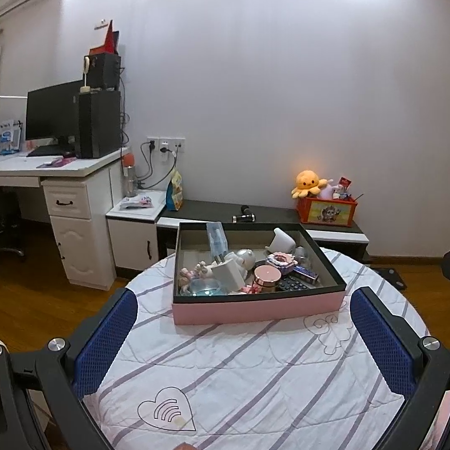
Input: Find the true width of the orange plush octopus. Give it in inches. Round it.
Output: 7
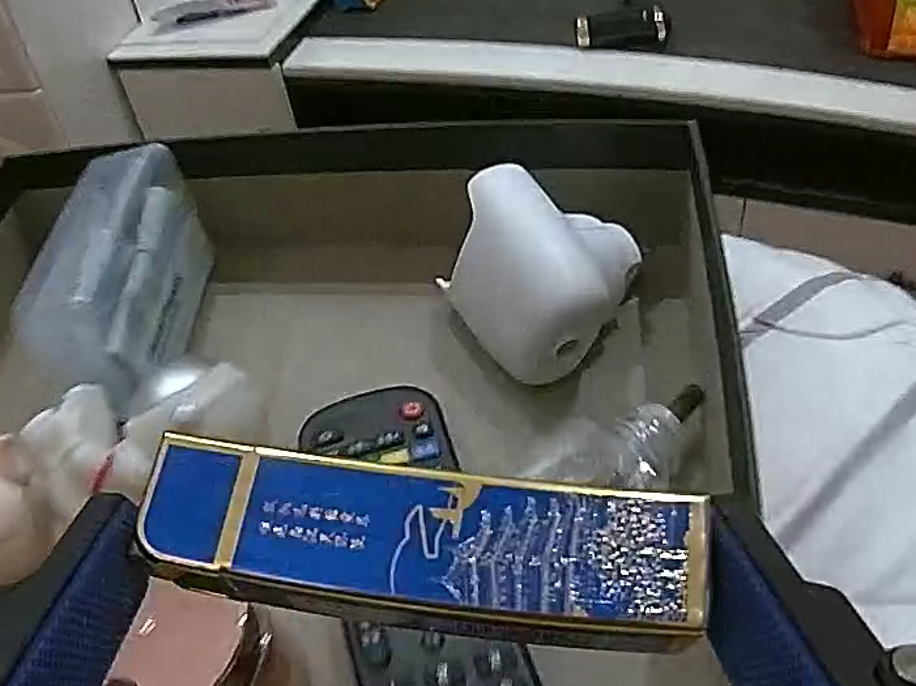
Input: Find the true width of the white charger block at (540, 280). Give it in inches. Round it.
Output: 2
